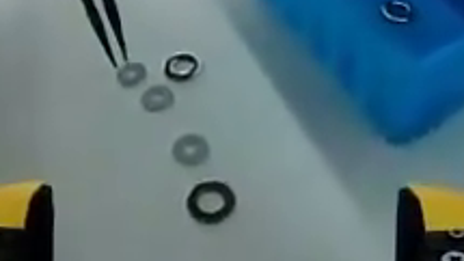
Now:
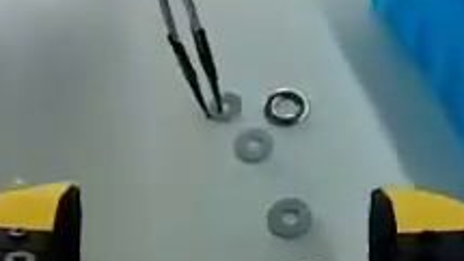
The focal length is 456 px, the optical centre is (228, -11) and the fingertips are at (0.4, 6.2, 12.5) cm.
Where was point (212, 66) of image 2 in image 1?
[118, 24]
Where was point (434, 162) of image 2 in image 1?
[312, 99]
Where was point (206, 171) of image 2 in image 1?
[118, 122]
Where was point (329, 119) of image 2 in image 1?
[218, 72]
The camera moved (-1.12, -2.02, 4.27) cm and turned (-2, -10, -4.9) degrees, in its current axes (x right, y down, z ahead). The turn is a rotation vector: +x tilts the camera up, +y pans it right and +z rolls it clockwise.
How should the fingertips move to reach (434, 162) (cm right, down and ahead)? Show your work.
Same point in image 1: (312, 99)
Lens distortion: too large to triangulate
Depth: about 15.8 cm
Right of the camera: about 8.2 cm
Down from the camera: about 6.9 cm
From the fingertips = (right, down, depth) - fingertips = (8.2, 6.9, 15.8) - (0.4, 6.2, 12.5) = (7.8, 0.7, 3.3) cm
Between the fingers? no
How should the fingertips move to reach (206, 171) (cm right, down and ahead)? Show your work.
Same point in image 1: (118, 122)
Lens distortion: large, but it has little effect on this depth
Corrected for the turn = (118, 122) rotated by (2, 10, 4.9) degrees = (190, 95)
Shift in y = 95 - 171 = -76 px
Pixels from centre = 95 - (-11) = 106 px
Depth = (focal length * move down - pixels from centre * move ahead) / shift = (456 * (-2.02) - 106 * 4.27) / (-76) = (-921.12 - 452.62) / (-76) = -1373.74 / (-76) = 18.1 cm
Right of the camera: about -0.9 cm
Down from the camera: about 7.6 cm
From the fingertips = (right, down, depth) - fingertips = (-0.9, 7.6, 18.1) - (0.4, 6.2, 12.5) = (-1.3, 1.4, 5.6) cm
Between the fingers? no
